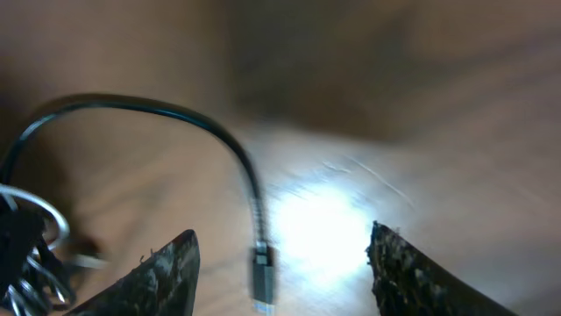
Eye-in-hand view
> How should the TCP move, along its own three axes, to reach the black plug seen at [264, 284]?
Left by 0.9cm, down by 7.2cm, forward by 5.3cm.
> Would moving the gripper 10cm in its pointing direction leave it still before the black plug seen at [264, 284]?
No.
